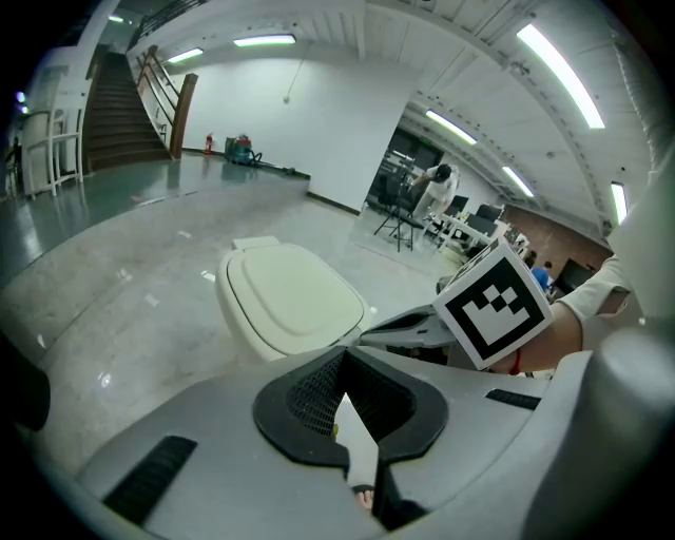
Checking: how far is the spot at x=430, y=261 from my camera right now? Use feet.
Approximately 7.1 feet.
I want to know how far the spot at x=462, y=182 is from the camera. Use feet.
11.8 feet from the camera.
camera to the spot at x=330, y=220 longer than camera to the trash bin? Write 1 for yes and 0 for no.
1
